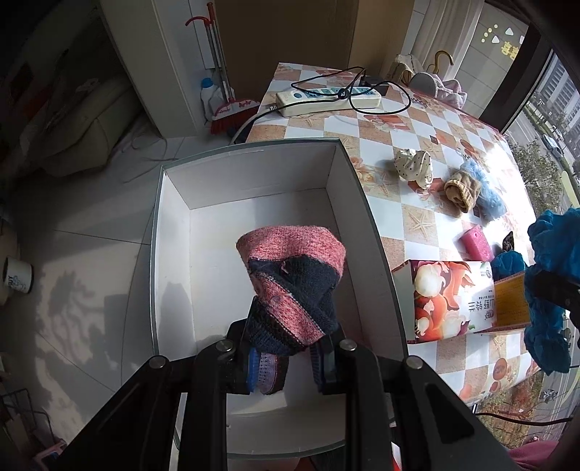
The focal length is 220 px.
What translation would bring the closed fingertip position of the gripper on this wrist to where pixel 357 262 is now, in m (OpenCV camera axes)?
(0.082, -0.017, 0.109)

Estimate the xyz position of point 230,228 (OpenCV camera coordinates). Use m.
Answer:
(-0.072, -0.025, 0.291)

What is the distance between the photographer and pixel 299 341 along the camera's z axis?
83 millimetres

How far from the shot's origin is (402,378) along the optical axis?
0.062 m

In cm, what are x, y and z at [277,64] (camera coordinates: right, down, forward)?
(-3.3, -85.1, 78.1)

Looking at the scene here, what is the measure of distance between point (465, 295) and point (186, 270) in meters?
0.344

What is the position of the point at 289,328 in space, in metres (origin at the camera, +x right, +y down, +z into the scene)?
(0.002, 0.031, 0.082)

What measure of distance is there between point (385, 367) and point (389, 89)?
628 mm

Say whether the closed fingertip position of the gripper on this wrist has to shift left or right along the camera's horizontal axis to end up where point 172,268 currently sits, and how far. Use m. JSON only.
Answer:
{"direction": "left", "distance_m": 0.118}

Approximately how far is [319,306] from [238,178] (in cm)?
22.0

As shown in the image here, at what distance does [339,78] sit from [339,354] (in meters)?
0.603

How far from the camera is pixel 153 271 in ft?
0.566

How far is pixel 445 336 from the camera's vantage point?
0.606ft

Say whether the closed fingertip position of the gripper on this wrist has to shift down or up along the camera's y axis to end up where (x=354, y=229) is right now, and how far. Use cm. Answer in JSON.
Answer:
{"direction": "up", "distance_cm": 5.4}

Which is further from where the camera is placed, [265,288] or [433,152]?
[433,152]

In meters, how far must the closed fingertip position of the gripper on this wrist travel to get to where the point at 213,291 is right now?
0.158

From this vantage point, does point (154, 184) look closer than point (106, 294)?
No

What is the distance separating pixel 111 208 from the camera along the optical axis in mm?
955

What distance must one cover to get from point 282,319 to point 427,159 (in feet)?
1.086

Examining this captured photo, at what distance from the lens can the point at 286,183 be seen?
28.9cm

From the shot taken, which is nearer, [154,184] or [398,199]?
[398,199]

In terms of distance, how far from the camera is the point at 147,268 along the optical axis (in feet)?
2.796

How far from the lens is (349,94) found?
0.352m

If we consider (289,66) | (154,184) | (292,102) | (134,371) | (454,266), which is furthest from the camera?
(154,184)

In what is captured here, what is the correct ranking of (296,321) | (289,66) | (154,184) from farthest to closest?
(154,184)
(289,66)
(296,321)

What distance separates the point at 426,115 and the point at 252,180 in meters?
0.484

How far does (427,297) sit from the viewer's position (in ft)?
0.646
